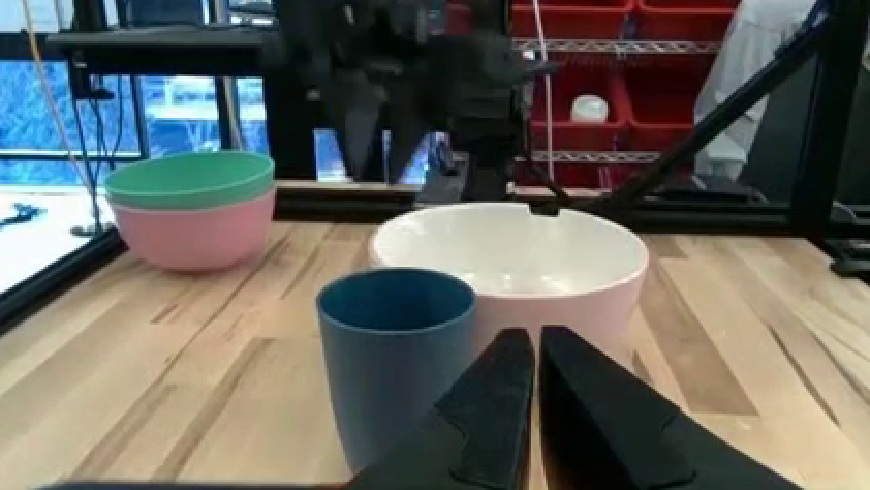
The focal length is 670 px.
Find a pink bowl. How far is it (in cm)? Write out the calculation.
Location: (182, 240)
Edges: (124, 241), (268, 228)
Apparent span = sqrt((268 - 124)^2 + (241 - 228)^2) = 145 px
Actual span: about 12.5 cm
Depth = focal length * actual span / apparent span = 670 * 12.5 / 145 = 57.8 cm
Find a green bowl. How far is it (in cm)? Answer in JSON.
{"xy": [178, 172], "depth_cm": 66.6}
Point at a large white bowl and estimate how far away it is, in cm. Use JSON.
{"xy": [554, 269], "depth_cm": 53.8}
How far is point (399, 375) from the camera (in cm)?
30.3
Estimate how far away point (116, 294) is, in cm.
57.2
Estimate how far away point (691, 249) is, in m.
0.711
